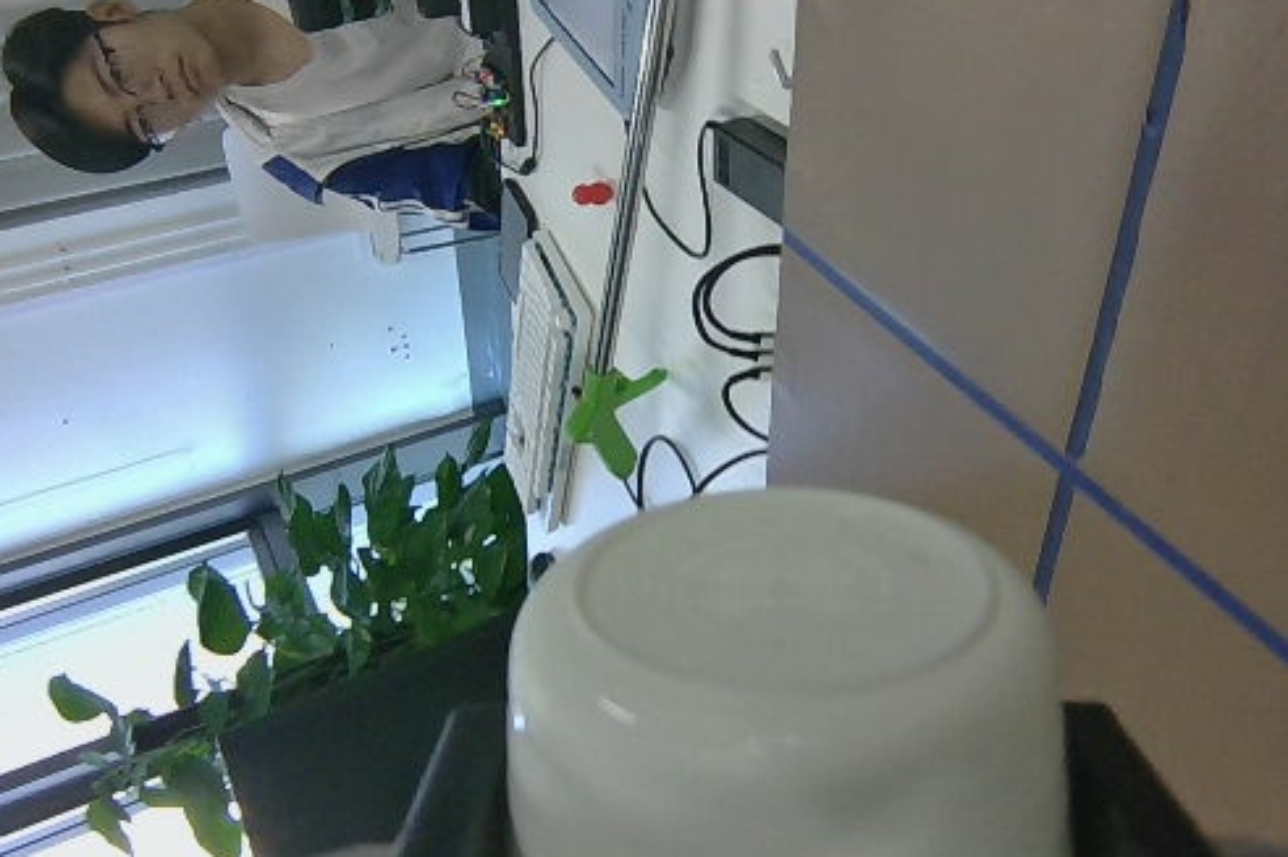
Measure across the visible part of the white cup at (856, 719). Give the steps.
True size ≈ 5.4 cm
Edge pixels: (510, 719), (1061, 719)
Apparent size = 1061 − 510 = 551 px
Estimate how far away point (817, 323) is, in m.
0.716
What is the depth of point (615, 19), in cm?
93.9
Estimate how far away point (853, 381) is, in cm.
69.8
